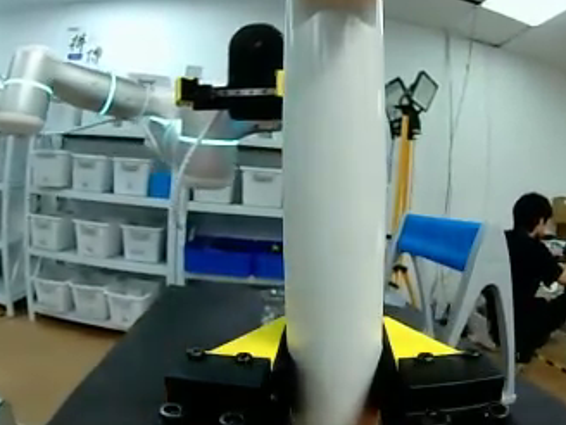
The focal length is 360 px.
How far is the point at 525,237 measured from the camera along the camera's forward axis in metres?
1.52

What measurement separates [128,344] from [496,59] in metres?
3.57

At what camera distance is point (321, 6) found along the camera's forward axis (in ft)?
0.23

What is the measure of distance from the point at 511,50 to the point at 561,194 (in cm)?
154.4

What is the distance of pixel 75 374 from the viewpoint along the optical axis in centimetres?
163.5

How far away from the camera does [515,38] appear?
2546mm

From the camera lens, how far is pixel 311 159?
75 millimetres

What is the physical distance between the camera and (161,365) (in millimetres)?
542

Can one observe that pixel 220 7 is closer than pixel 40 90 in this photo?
No

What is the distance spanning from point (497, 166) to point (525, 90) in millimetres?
880

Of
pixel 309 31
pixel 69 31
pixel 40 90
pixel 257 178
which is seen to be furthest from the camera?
pixel 69 31

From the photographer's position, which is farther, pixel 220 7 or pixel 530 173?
pixel 530 173

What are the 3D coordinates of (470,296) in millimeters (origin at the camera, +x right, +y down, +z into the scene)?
(220, 104, 387)

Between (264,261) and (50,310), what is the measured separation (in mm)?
1610

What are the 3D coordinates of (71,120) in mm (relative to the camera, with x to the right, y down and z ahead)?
(-1485, -597, 2160)

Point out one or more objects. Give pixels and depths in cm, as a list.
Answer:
- pipette (335, 201): 7.6 cm

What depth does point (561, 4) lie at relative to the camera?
68.97 inches

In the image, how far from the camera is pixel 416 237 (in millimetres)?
589
